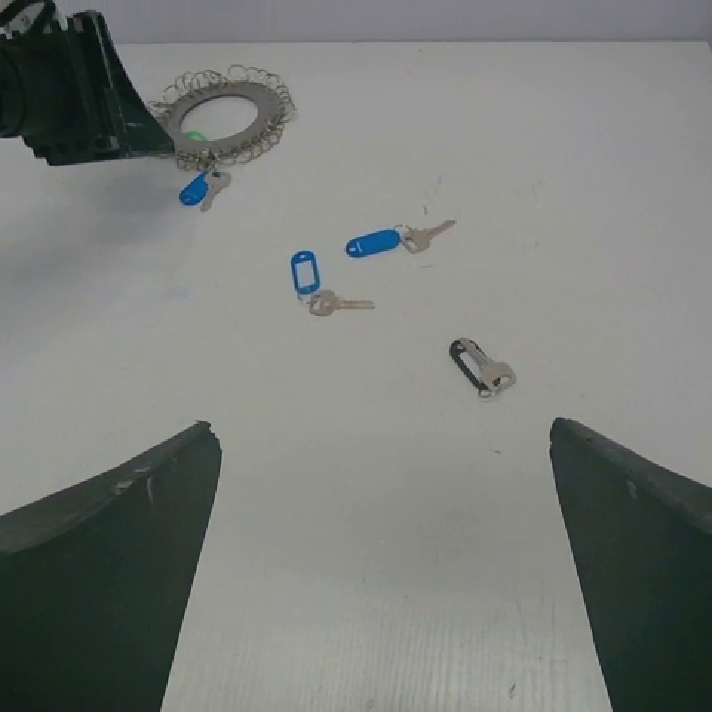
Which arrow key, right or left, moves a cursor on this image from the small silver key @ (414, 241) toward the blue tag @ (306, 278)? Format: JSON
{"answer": "left"}
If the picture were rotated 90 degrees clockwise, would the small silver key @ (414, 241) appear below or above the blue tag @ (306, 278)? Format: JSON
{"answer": "below"}
